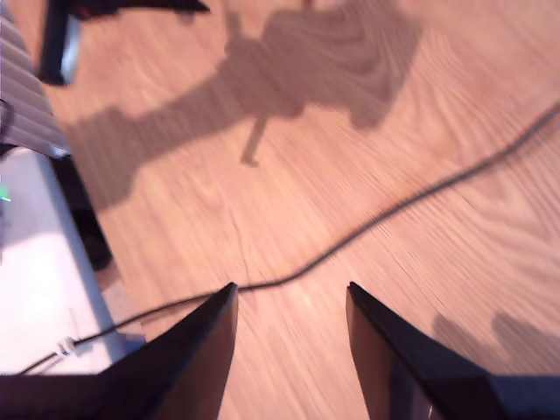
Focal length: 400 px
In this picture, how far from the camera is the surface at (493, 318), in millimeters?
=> 251 mm
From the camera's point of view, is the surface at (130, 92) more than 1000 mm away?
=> no
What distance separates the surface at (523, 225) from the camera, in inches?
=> 10.1 in
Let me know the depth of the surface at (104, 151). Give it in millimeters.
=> 403 mm
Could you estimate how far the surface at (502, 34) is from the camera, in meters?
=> 0.289 m
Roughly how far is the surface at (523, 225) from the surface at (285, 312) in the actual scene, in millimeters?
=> 172 mm
